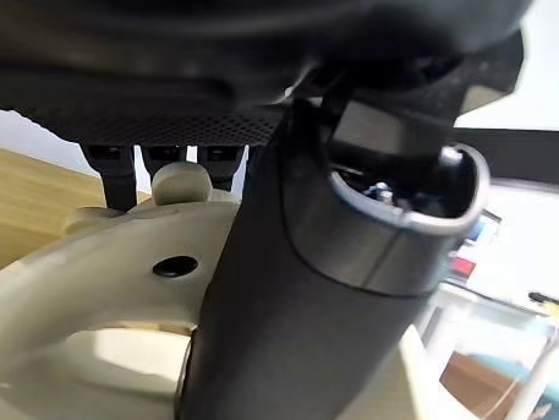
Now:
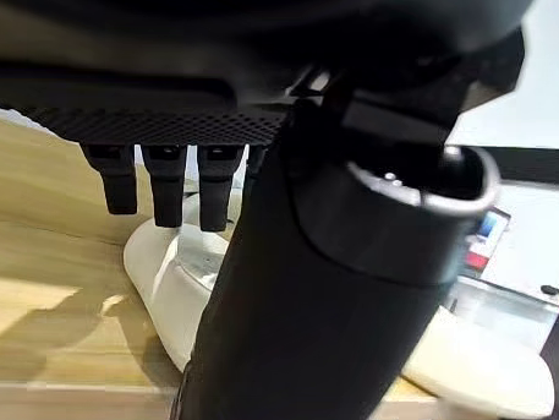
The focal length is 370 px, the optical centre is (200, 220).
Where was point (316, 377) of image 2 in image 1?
on the gripper
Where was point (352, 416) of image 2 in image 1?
on the gripper
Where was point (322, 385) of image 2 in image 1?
on the gripper
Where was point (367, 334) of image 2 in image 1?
on the gripper
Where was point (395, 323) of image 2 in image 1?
on the gripper
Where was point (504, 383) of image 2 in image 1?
out of view
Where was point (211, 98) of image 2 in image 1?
on the gripper
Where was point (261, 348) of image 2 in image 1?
on the gripper
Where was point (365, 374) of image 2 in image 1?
on the gripper
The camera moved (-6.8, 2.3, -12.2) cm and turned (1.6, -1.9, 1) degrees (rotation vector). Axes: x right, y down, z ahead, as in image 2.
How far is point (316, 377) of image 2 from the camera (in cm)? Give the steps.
In image 1: it moves with the camera, so can't triangulate
Estimated depth ≈ 6.9 cm
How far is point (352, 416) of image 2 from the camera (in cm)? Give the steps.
In image 1: it moves with the camera, so can't triangulate
Estimated depth ≈ 7.5 cm
